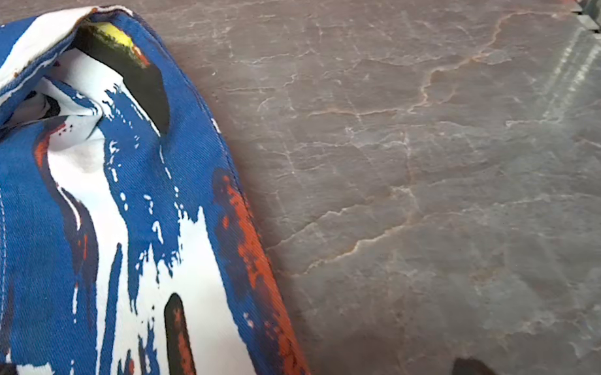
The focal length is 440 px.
Operator: What depth would a depth sensor at the camera report for the spot at (506, 316)? Reply in plain English.
Robot: Maybe 22.5 cm.
Operator: Between the spot at (49, 370) and the spot at (166, 119), which is further from where the shot was taken? Reply in plain English.
Robot: I'd go with the spot at (166, 119).
Operator: I want to know how far the spot at (507, 244) is from the camera. Reply in plain English.
Robot: Its depth is about 25.0 cm.
